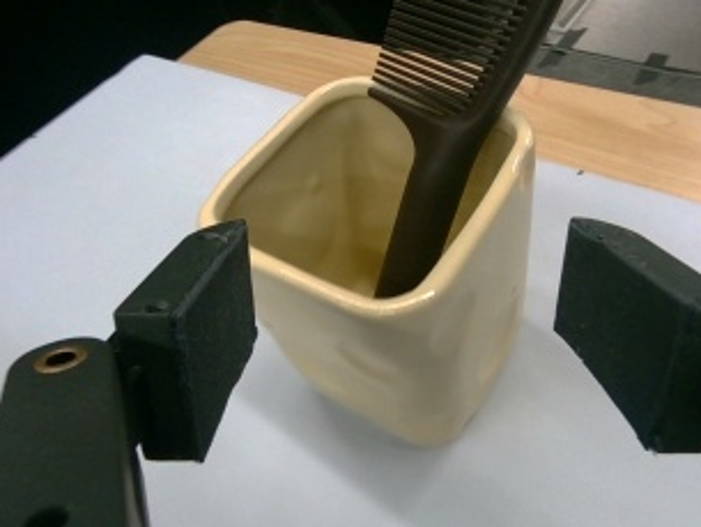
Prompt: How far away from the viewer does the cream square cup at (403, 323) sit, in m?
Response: 0.120 meters from the camera.

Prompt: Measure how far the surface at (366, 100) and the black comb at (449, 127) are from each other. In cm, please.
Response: 3.6 centimeters or so.

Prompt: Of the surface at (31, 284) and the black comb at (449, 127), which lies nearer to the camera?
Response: That's the black comb at (449, 127).

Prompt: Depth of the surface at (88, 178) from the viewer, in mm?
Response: The camera is 368 millimeters from the surface at (88, 178).

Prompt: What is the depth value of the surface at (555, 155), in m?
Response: Estimated at 0.309 meters.

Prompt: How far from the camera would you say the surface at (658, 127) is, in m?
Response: Approximately 0.304 meters.

